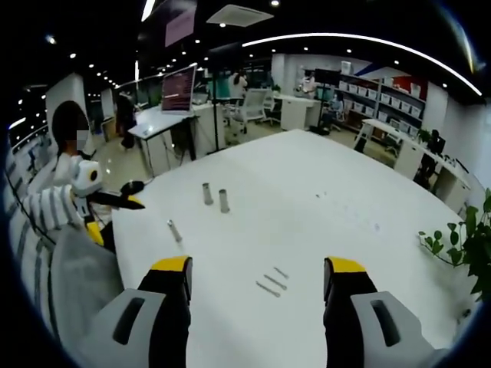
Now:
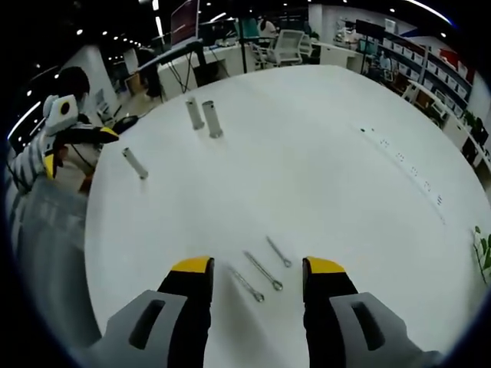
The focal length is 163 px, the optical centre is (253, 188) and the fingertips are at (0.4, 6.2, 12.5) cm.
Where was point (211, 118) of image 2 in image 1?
[223, 200]
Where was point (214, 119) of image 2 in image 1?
[224, 201]
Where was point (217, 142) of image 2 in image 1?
[227, 216]
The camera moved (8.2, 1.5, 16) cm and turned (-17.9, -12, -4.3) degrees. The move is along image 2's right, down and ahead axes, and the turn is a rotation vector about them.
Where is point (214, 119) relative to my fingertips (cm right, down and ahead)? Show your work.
In image 1: (224, 201)
Lens distortion: too large to triangulate
Depth by eye: about 24.7 cm
Right of the camera: about -6.4 cm
Down from the camera: about -11.2 cm
From the fingertips = (right, down, depth) - fingertips = (-6.4, -11.2, 24.7) - (0.4, 6.2, 12.5) = (-6.8, -17.4, 12.2) cm
Between the fingers? no
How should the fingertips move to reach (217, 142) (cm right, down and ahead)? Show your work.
In image 1: (227, 216)
Lens distortion: small
With the camera's turn undone = (227, 216) rotated by (17.9, 12, 4.3) degrees = (262, 164)
Parallax in x = 262 - 217 = 45 px
Pixels from centre = 262 - 253 = 9 px
Depth = (focal length * move right - pixels from centre * move ahead) / parallax = (163 * 8.2 - 9 * 16) / 45 = (1336.6 - 144) / 45 = 1192.6 / 45 = 26.5 cm
Right of the camera: about -6.1 cm
Down from the camera: about -7.8 cm
From the fingertips = (right, down, depth) - fingertips = (-6.1, -7.8, 26.5) - (0.4, 6.2, 12.5) = (-6.5, -14.0, 14.0) cm
Between the fingers? no
